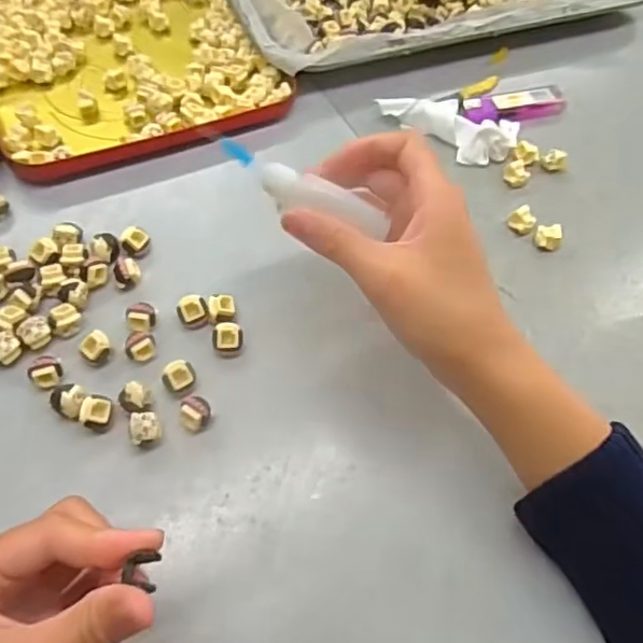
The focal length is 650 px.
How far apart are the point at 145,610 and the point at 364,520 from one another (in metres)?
0.132

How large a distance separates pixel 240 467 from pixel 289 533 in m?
0.038

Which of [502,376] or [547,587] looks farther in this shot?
[547,587]

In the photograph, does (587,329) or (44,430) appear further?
(587,329)

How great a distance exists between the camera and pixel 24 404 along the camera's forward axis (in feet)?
1.046

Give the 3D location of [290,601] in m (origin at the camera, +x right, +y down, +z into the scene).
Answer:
(-0.015, 0.125, 0.300)

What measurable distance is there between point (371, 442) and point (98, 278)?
17.3 cm

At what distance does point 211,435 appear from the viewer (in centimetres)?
32.7

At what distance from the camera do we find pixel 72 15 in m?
0.455

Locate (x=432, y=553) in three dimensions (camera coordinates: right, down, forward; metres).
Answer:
(0.051, 0.107, 0.315)

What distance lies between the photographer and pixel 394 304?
28.2 cm

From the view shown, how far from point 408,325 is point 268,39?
27.2 cm

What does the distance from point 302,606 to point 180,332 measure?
15.0cm

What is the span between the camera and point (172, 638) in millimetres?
282

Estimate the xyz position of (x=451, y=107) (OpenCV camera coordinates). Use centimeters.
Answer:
(8.9, -14.7, 44.0)

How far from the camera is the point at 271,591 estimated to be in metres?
0.300

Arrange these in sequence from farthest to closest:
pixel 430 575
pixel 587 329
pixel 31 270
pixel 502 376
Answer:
pixel 587 329, pixel 31 270, pixel 430 575, pixel 502 376

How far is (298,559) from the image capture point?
0.308 metres

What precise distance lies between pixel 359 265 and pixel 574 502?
13.9cm

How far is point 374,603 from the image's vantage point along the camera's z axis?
0.305 m

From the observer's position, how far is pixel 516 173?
430 mm

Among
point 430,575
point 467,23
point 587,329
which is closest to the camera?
point 430,575

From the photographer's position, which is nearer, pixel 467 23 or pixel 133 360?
pixel 133 360
